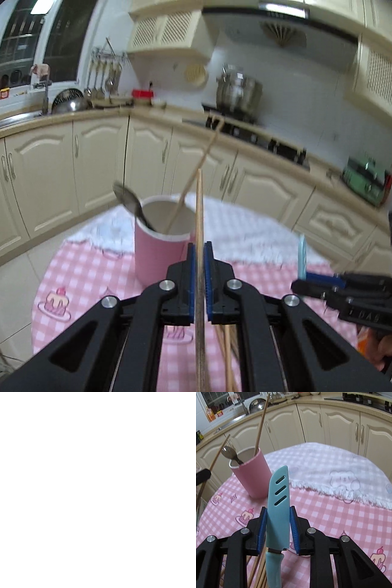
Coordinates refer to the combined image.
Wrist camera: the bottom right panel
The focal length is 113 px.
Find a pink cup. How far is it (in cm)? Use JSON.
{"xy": [253, 478], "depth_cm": 24.0}
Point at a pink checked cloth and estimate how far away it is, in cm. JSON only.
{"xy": [341, 524], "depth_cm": 17.7}
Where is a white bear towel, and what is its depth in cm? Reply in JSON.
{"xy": [341, 476], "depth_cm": 24.7}
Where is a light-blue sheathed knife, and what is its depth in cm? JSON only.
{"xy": [278, 504], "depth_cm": 11.6}
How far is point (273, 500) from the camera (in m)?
0.118
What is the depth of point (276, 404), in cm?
106.6
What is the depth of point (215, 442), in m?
0.999
